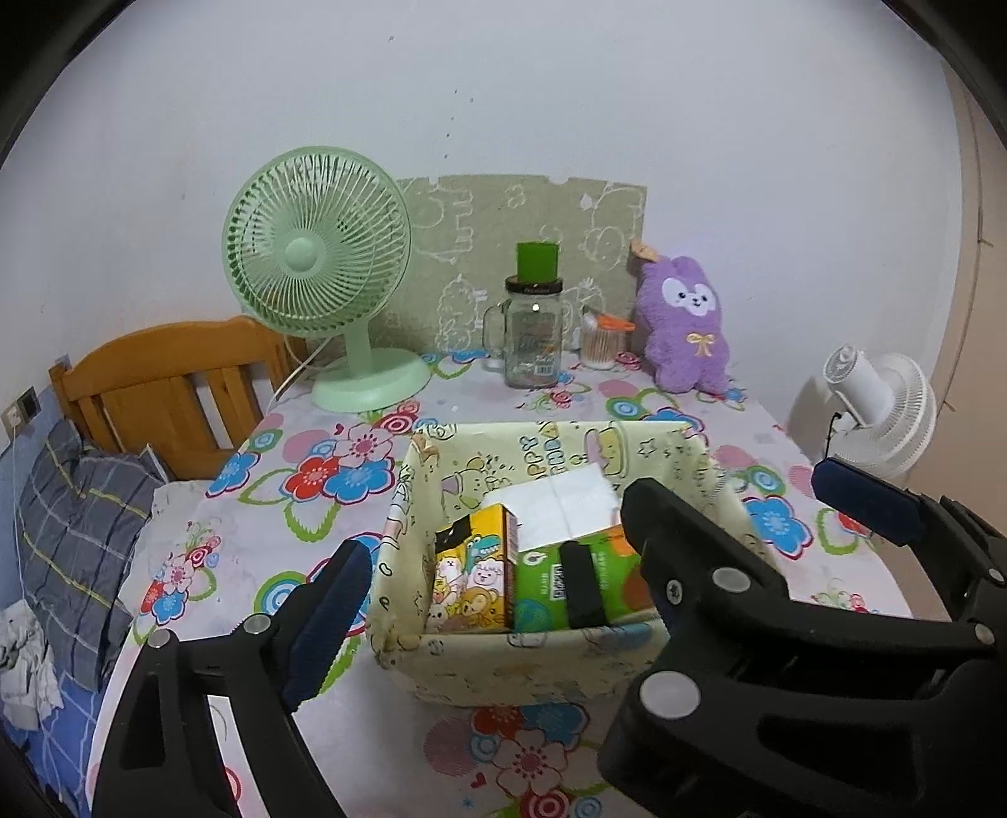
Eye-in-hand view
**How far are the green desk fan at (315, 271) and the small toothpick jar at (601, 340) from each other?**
38.7 centimeters

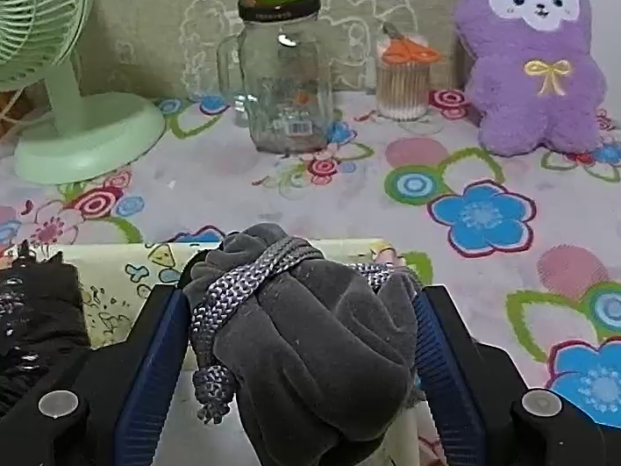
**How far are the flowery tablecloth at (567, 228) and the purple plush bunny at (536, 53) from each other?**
15.9 centimeters

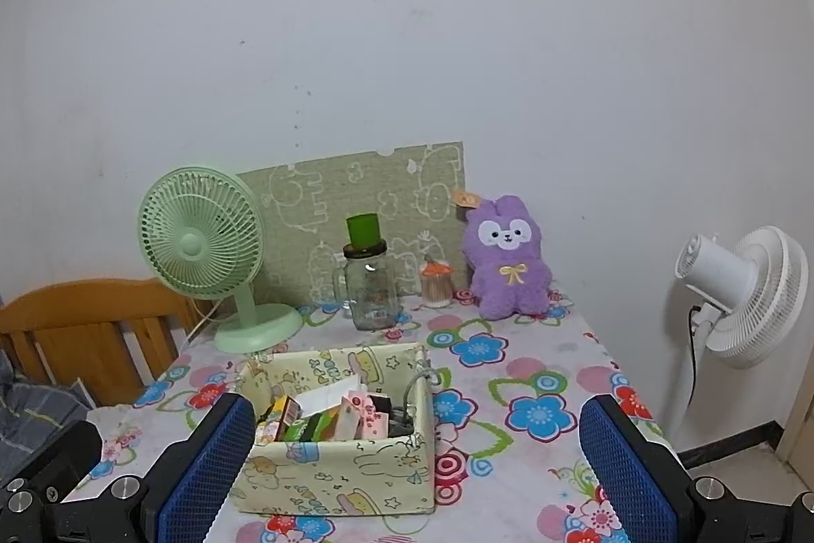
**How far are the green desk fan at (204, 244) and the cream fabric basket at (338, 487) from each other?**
40.9 centimeters

